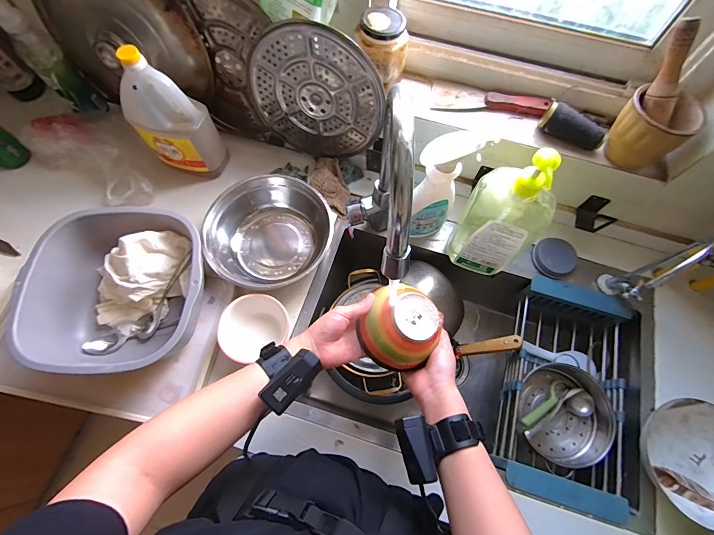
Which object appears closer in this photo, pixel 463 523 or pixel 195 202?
pixel 463 523

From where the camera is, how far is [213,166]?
0.713 meters

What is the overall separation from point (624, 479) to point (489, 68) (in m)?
0.734

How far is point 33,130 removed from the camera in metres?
0.723

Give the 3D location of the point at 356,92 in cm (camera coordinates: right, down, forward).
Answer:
(0.0, -30.2, 60.2)

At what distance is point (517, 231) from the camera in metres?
0.511

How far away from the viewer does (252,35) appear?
1.967 ft

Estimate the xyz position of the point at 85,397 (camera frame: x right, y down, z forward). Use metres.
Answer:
(-0.436, 0.210, 0.566)

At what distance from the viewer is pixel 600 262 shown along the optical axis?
686mm

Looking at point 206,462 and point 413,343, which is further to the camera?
point 413,343

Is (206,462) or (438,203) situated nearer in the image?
(206,462)

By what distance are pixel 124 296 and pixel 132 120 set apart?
0.320m

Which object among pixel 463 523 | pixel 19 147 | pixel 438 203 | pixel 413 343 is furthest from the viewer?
pixel 19 147

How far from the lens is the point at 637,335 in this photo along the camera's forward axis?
2.094 feet

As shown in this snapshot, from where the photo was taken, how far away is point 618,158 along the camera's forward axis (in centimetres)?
55.5

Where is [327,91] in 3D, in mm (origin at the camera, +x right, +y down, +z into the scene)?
(-53, -317, 631)

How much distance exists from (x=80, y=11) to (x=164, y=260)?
0.472 meters

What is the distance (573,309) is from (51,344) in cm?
92.9

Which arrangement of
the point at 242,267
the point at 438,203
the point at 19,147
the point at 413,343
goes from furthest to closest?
1. the point at 19,147
2. the point at 242,267
3. the point at 438,203
4. the point at 413,343

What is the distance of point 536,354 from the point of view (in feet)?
2.266

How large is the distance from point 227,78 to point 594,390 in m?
0.920

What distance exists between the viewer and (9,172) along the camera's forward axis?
0.730 metres

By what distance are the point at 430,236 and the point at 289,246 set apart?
28.7 centimetres
